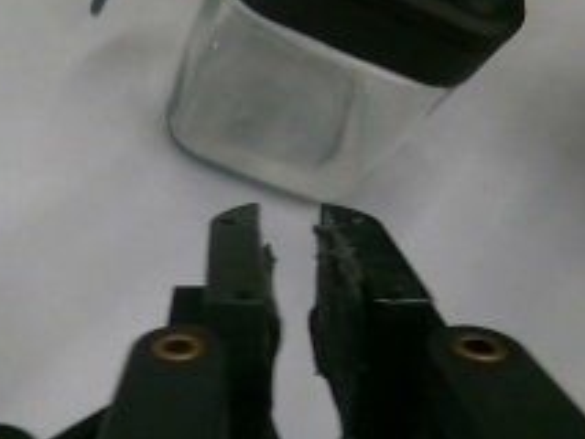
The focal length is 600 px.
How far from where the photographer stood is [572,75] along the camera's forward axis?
31.3cm

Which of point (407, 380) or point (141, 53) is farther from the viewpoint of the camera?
point (141, 53)

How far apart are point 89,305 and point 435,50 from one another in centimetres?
11.1

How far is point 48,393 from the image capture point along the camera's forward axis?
14.6 centimetres

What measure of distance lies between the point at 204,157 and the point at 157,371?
13.8cm

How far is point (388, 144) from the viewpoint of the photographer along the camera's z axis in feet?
0.595

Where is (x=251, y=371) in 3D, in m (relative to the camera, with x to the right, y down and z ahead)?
(-0.006, 0.020, 0.078)

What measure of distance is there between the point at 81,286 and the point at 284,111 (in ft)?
0.250

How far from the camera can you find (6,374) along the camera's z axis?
0.145 meters

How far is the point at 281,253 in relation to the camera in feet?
0.642

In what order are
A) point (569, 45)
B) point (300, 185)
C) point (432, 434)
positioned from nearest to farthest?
point (432, 434)
point (300, 185)
point (569, 45)

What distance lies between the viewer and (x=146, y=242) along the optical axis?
0.584 ft

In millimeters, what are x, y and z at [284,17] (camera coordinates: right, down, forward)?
(-2, -47, 141)

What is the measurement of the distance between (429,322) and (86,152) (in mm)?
138

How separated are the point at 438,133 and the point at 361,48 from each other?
116 mm

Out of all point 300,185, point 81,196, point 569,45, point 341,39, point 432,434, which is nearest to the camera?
point 432,434

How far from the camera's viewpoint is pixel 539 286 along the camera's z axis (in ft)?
0.767

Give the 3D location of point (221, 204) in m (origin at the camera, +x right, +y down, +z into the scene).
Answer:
(-0.024, -0.005, 0.195)

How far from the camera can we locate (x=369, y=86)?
0.158 metres

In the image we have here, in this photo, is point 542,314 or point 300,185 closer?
point 300,185

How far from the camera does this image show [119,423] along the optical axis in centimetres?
5.8

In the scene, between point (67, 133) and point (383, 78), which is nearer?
point (383, 78)

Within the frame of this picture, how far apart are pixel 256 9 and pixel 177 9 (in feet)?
0.336
